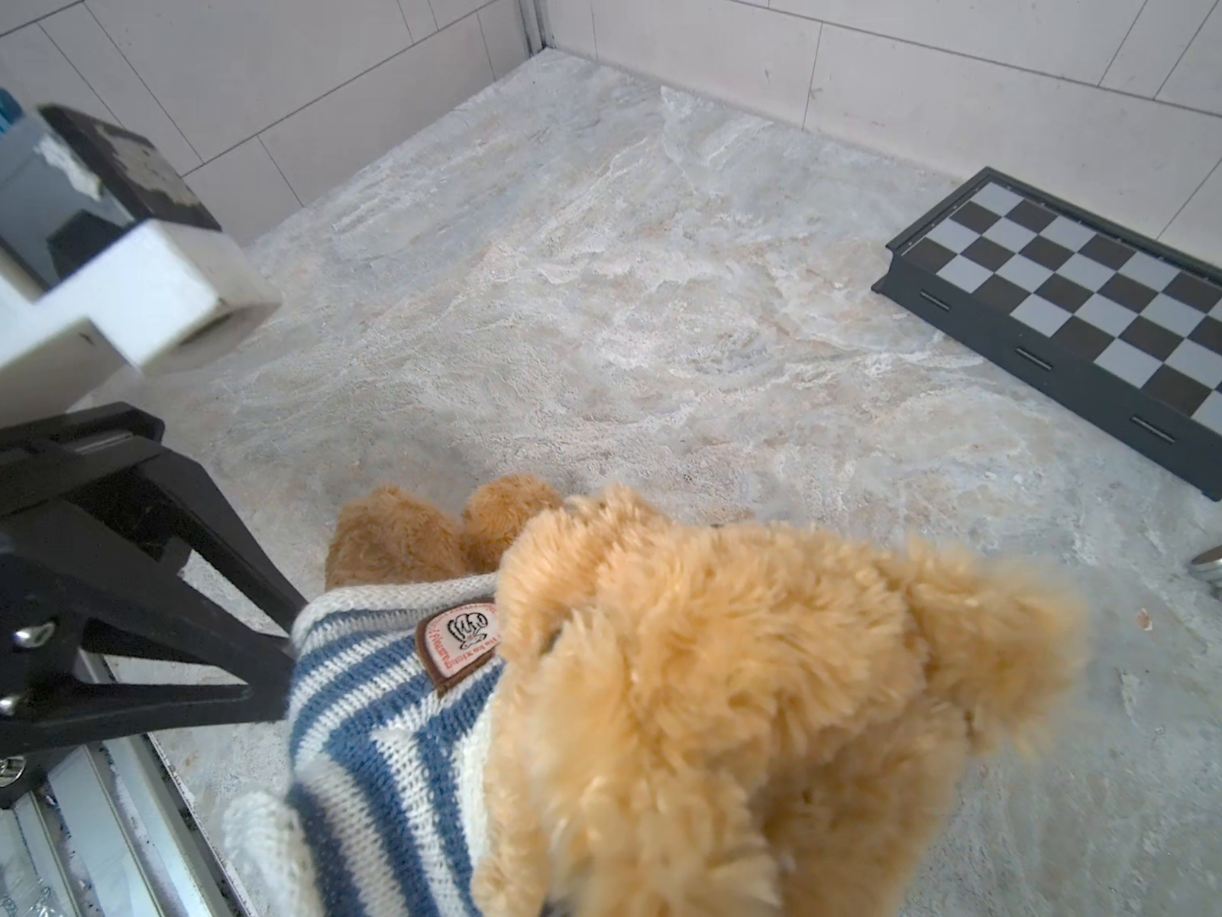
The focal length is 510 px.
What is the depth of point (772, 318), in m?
0.413
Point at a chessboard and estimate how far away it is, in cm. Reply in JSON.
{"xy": [1191, 361], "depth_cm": 31.4}
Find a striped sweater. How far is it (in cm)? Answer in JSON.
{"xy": [392, 737], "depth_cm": 11.3}
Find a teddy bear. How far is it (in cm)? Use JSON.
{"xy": [626, 759], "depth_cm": 6.7}
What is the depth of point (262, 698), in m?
0.156
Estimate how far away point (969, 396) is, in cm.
36.1
